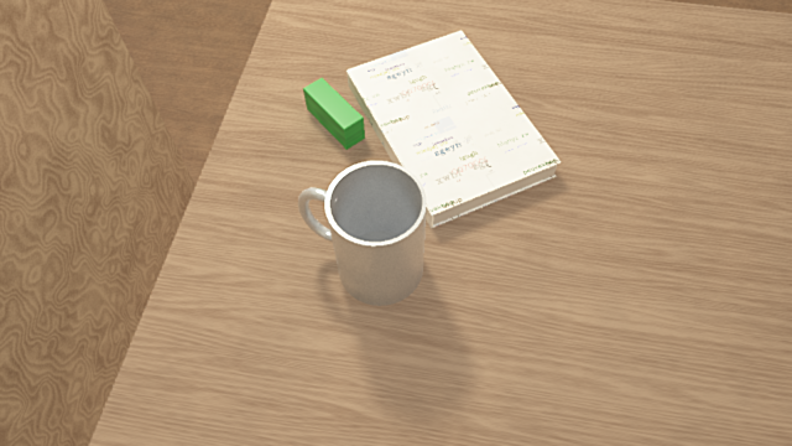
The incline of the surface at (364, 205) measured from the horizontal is 90 degrees.
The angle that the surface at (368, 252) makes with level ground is 90 degrees.
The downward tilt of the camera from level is 59 degrees.
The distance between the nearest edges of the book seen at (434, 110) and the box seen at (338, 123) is 1.3 cm.
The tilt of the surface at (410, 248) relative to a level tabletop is 90 degrees.
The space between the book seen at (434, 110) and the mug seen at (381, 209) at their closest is 2.4 cm.
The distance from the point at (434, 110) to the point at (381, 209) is 14.5 cm.
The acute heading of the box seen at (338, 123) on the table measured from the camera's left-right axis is 51 degrees.
